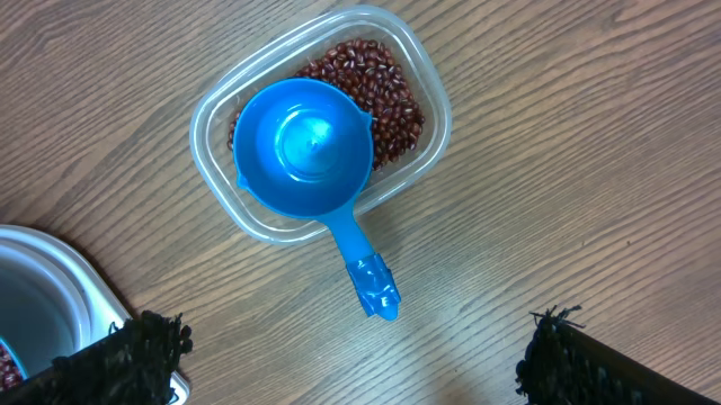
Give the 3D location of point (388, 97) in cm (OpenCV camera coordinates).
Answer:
(2.1, -7.2, 25.4)

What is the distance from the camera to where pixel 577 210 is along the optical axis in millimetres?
326

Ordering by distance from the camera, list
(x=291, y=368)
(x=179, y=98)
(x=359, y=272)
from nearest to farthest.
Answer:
(x=359, y=272) → (x=179, y=98) → (x=291, y=368)

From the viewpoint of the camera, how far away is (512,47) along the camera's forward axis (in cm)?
29.4

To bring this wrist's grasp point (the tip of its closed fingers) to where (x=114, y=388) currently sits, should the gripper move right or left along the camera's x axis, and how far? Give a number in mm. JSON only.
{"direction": "left", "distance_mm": 48}

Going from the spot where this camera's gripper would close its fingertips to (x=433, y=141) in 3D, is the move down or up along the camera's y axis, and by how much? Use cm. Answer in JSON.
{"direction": "up", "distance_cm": 7.4}

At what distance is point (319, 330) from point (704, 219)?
370mm

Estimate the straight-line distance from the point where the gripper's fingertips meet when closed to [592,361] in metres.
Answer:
0.052

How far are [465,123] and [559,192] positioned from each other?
4.21 inches

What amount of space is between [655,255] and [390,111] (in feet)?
0.961

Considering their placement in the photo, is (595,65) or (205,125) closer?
(205,125)

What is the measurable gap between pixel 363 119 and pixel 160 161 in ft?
0.608

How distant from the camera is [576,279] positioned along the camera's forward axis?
34.1cm

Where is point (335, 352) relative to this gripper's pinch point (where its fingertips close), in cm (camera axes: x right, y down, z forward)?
(-2.1, 10.9, 25.1)

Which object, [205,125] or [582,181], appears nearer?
[205,125]

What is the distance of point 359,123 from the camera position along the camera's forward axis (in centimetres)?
22.6

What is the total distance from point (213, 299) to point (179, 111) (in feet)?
0.544

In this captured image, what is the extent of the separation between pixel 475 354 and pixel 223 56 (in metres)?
0.350

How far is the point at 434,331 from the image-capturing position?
1.134 feet

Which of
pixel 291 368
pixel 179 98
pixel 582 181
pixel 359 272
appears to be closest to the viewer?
pixel 359 272

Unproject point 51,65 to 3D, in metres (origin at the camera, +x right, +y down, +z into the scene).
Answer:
(-0.239, -0.105, 0.282)

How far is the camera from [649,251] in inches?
13.32

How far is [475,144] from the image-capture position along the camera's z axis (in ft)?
1.016

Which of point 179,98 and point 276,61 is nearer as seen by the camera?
point 276,61

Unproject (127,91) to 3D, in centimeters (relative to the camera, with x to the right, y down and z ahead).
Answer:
(-18.3, -8.7, 28.8)

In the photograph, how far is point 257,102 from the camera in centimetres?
22.5

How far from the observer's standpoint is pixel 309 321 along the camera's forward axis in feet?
1.107
